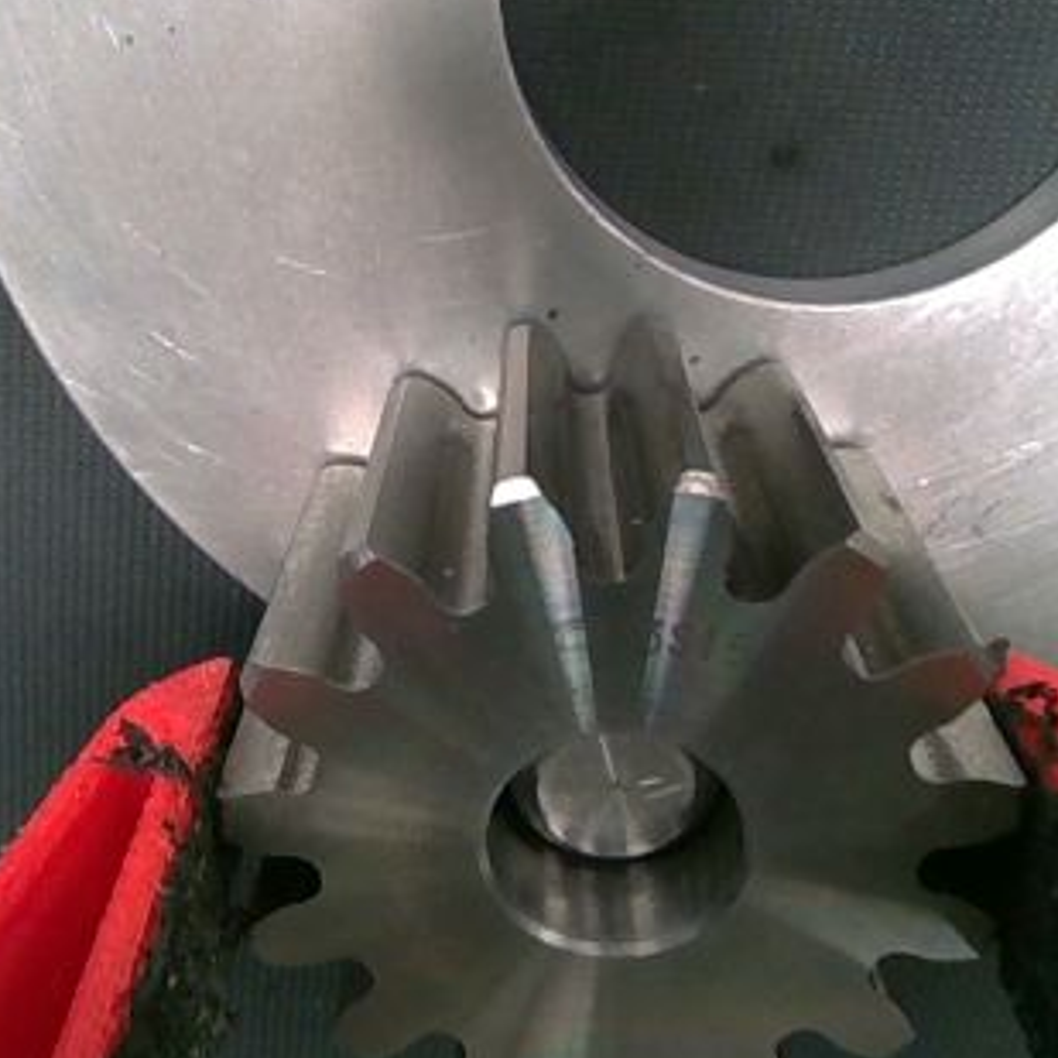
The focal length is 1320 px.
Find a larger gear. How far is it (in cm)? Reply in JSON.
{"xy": [618, 734], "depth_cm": 7.8}
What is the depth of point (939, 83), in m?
0.100
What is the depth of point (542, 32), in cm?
10.0
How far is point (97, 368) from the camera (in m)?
0.103
